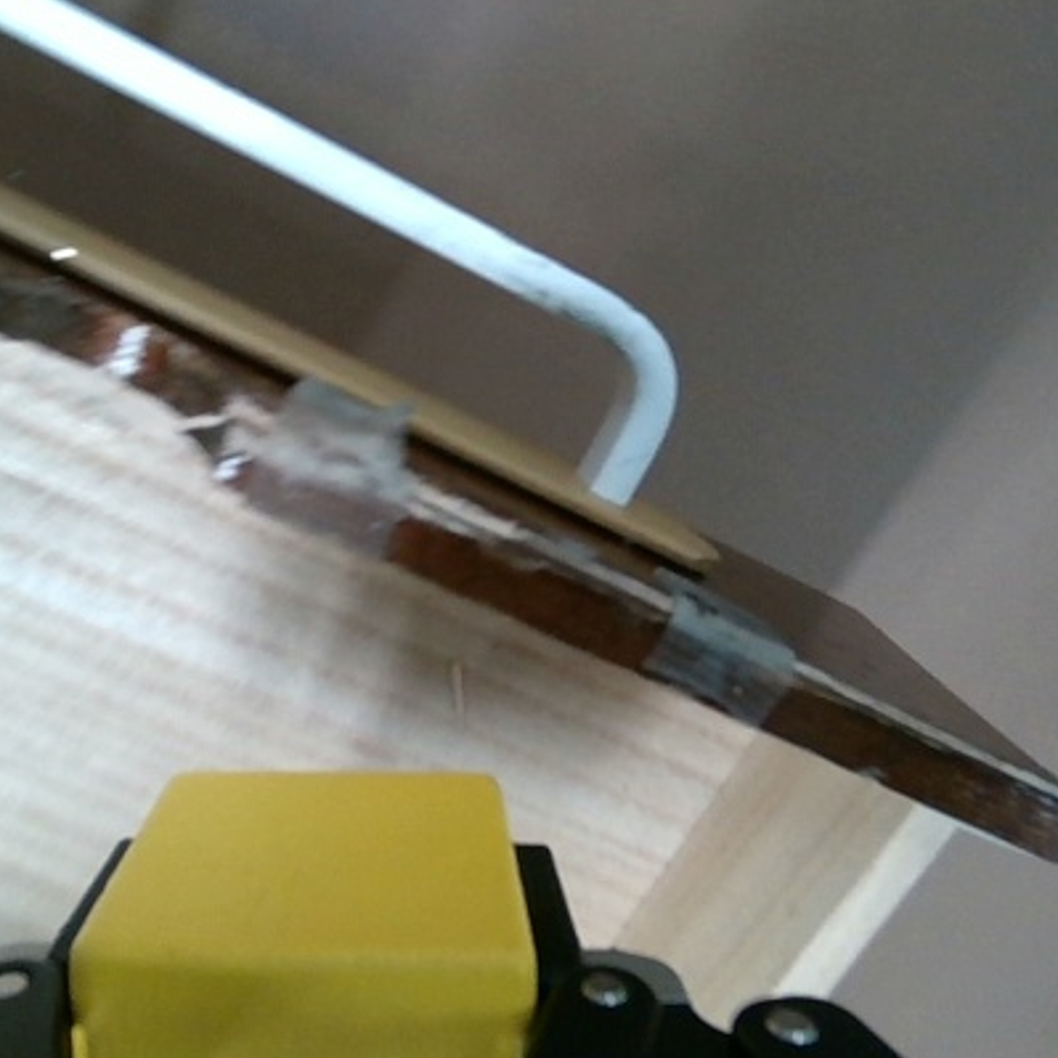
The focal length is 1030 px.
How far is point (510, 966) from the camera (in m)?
0.113
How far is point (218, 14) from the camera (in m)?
0.274
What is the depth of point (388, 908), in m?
0.123
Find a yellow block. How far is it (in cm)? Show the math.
Position in the image: (303, 958)
Edge pixels: (72, 966), (534, 966)
Span in the image = 534 - 72 = 462 px
Real span: about 5.1 cm
Depth = focal length * real span / span in the image = 1030 * 5.1 / 462 = 11.4 cm
